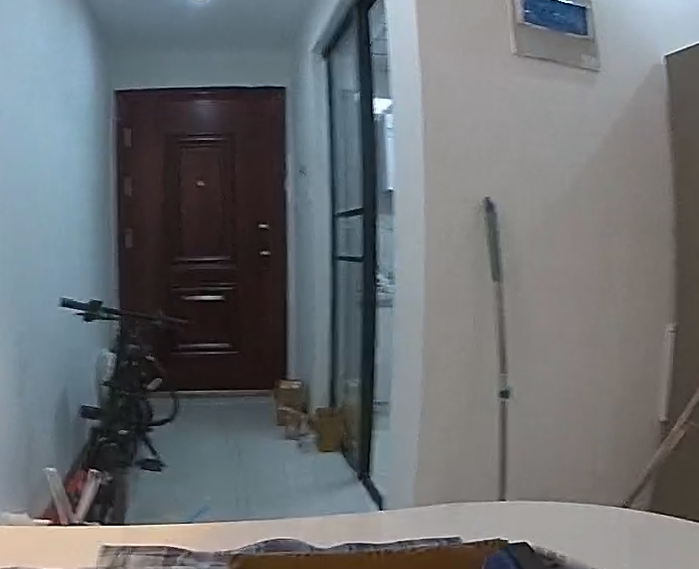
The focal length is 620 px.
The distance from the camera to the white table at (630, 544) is two feet.
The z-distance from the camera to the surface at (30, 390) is six feet.
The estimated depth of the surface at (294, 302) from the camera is fourteen feet.
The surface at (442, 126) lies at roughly six feet from the camera.
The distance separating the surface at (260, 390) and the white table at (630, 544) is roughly thirteen feet.
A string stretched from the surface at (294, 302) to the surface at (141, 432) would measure six feet.
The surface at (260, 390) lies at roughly fourteen feet from the camera.
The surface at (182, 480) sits nine feet from the camera.
